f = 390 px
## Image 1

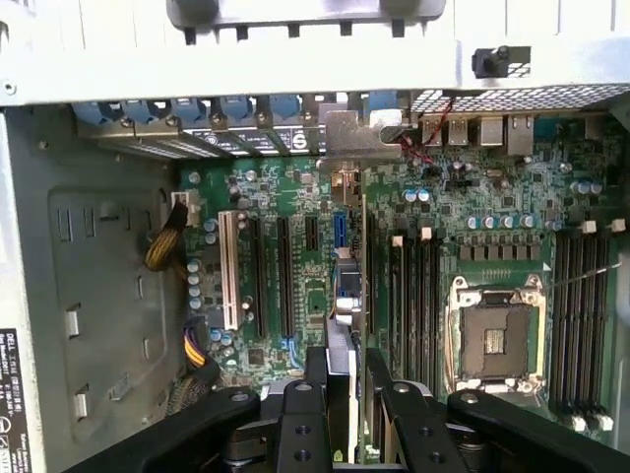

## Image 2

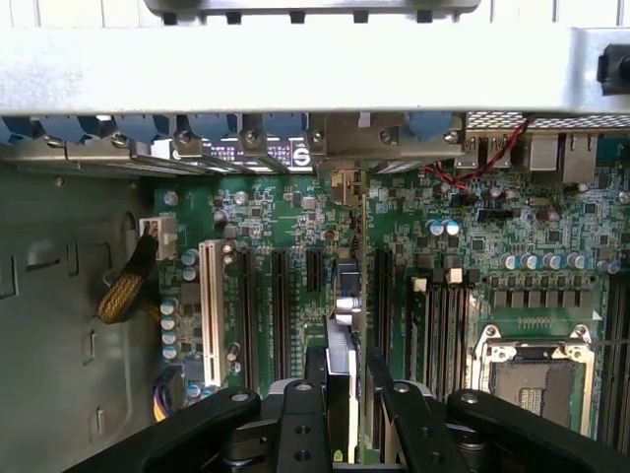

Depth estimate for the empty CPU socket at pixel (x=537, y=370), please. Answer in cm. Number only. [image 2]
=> 23.8
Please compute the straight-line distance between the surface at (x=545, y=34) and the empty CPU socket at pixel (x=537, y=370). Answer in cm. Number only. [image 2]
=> 22.3
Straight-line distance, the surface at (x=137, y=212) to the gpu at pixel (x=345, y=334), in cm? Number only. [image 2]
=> 14.6
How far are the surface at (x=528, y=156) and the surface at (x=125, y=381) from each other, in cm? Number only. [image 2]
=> 24.5
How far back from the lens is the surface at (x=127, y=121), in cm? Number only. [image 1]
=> 16.9
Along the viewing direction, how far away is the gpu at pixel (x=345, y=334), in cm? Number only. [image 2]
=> 14.9
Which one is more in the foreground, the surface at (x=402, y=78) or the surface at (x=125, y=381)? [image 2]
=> surface at (x=402, y=78)
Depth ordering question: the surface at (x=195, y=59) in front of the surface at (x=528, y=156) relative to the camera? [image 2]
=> Yes.
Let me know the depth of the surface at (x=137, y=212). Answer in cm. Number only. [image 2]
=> 22.3
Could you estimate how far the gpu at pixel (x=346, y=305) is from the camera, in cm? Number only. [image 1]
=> 14.5
